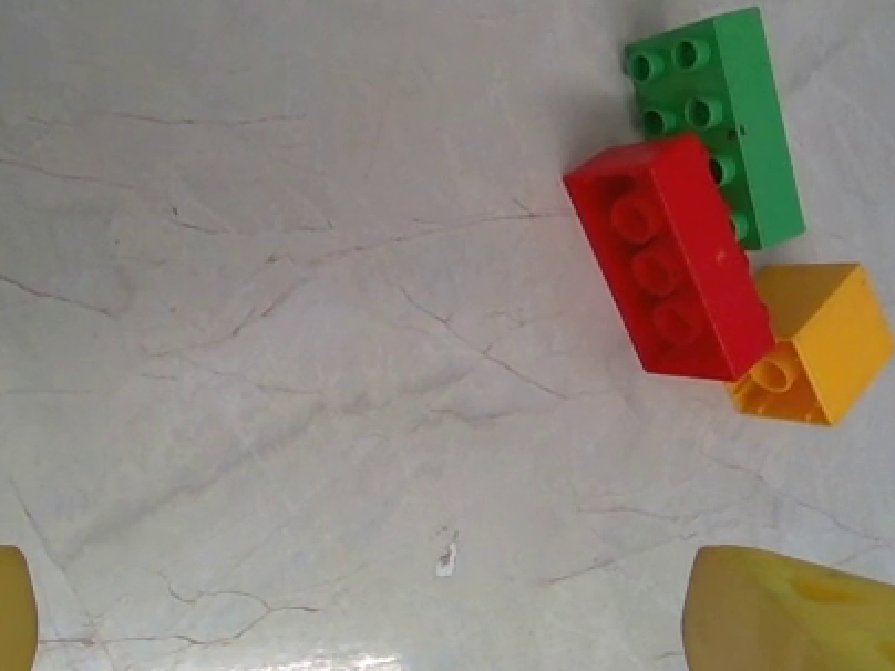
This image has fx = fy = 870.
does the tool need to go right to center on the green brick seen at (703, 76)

yes

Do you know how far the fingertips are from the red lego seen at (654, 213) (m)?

0.158 metres

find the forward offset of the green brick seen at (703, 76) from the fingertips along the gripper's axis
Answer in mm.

162 millimetres

